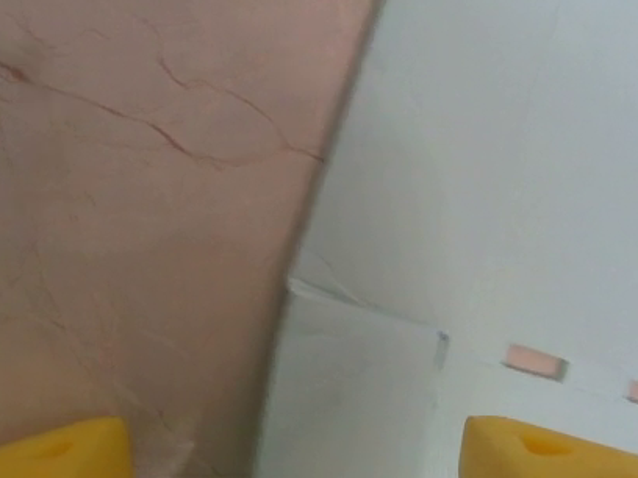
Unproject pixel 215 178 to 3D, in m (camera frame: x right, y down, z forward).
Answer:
(-0.016, -0.009, 0.092)

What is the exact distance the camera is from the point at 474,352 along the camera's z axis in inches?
4.96

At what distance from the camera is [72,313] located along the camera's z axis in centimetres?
8.5

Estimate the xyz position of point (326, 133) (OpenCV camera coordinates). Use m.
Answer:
(0.001, -0.017, 0.101)

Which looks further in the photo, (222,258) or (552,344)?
(552,344)

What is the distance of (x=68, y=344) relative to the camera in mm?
86

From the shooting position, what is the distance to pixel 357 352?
0.365 feet

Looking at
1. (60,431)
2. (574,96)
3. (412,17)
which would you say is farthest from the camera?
(574,96)

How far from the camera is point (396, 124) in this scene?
10.7cm

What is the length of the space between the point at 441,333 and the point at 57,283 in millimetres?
72

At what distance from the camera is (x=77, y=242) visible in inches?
3.31

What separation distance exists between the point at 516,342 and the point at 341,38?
74mm

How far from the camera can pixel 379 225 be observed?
0.11 m

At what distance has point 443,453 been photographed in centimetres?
12.7

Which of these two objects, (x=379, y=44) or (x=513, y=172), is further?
(x=513, y=172)

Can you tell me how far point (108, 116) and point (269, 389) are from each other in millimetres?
51

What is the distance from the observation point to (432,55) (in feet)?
0.35

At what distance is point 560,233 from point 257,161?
0.237 ft

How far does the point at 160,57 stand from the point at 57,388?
0.05m

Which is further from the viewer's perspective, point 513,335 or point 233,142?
point 513,335

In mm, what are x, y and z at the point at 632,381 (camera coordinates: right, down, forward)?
(77, 35, 155)

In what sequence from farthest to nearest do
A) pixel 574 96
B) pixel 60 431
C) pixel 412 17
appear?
pixel 574 96 → pixel 412 17 → pixel 60 431
